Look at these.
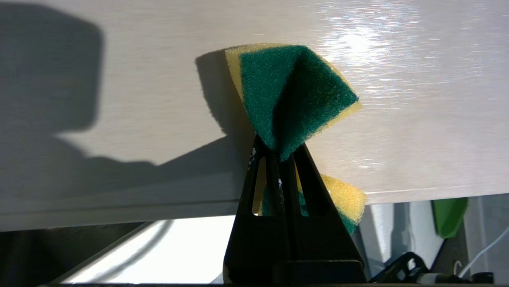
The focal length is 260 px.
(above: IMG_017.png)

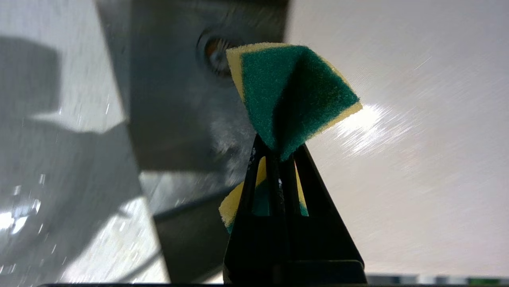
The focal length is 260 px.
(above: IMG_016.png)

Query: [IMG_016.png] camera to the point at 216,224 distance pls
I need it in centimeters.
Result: 24.7
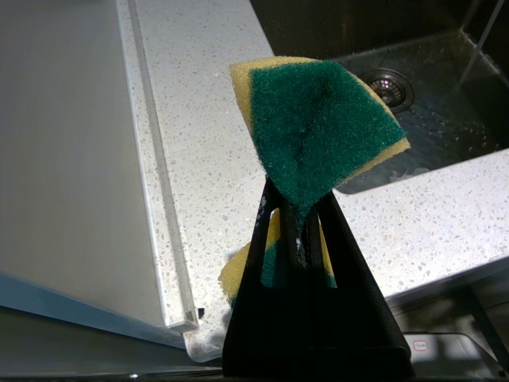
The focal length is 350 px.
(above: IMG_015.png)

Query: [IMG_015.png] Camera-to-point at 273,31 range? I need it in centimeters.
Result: 64.5
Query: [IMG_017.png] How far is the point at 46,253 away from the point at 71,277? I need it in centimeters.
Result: 2.3
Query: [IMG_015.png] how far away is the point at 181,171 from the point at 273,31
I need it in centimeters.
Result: 43.8
